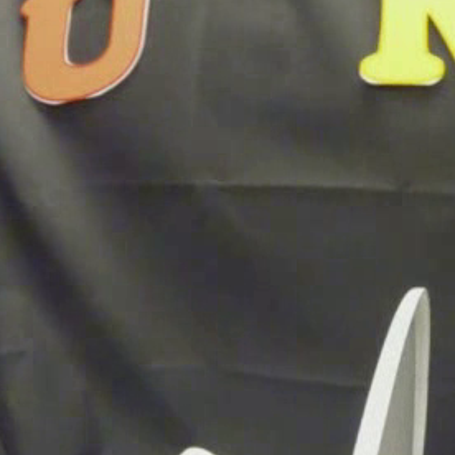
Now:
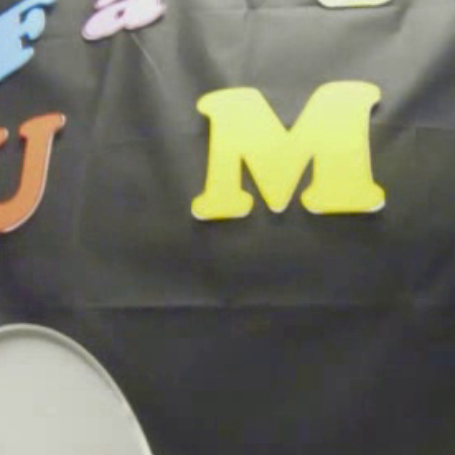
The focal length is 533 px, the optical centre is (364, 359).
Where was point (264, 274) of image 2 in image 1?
[451, 159]
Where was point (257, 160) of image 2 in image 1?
[450, 20]
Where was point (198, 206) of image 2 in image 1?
[369, 68]
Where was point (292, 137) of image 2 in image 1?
out of view
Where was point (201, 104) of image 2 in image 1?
out of view
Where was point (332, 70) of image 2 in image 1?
out of view
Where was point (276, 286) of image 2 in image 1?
out of view
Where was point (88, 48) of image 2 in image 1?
out of view
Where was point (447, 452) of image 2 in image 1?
out of view
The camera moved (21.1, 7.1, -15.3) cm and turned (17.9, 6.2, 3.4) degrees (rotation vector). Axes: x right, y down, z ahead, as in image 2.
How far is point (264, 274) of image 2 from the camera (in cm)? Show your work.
Match in image 1: (451, 159)
Lens distortion: too large to triangulate
Depth ≈ 93.5 cm
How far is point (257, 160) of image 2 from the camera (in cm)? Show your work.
Match in image 1: (450, 20)
Lens distortion: too large to triangulate
Depth ≈ 89.7 cm
